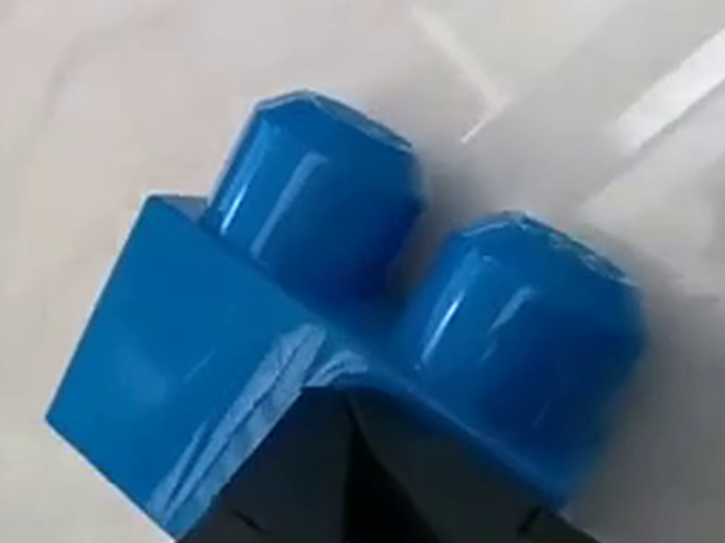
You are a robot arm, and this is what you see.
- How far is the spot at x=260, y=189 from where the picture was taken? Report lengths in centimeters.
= 10.1
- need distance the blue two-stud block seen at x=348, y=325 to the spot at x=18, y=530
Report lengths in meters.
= 0.085
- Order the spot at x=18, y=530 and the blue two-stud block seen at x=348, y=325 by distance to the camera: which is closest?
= blue two-stud block seen at x=348, y=325
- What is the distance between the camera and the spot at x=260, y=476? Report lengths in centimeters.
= 8.0
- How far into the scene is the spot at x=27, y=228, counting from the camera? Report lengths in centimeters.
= 14.2
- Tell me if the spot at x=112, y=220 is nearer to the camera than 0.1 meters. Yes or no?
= No
